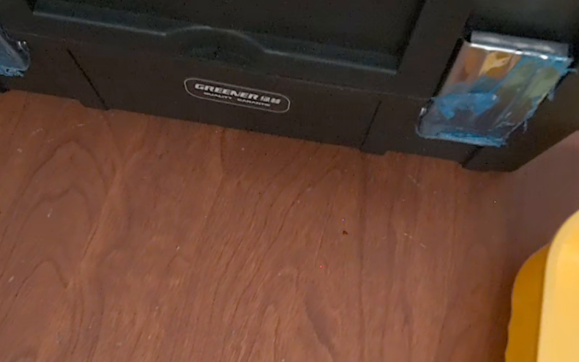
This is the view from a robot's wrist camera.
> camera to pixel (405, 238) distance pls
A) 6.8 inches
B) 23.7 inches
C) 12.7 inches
C
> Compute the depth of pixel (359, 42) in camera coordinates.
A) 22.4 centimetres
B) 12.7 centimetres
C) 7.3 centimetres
A
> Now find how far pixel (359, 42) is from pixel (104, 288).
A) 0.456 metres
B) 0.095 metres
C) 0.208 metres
C
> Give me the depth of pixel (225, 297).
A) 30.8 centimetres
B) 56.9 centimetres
A
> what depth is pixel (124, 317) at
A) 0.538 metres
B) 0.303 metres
B
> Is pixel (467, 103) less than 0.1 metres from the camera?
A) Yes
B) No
B
